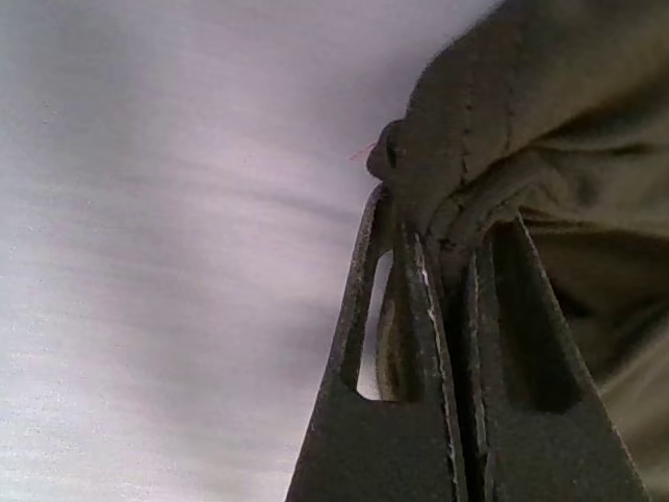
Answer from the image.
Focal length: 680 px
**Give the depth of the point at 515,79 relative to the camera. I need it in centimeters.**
11.8 centimeters

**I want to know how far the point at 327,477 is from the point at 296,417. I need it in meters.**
0.081 meters

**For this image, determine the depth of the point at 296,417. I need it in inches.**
6.1 inches

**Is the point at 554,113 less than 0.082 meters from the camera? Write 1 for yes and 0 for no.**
0

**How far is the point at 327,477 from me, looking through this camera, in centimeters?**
7.5 centimeters

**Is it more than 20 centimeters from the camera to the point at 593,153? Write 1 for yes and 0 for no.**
0

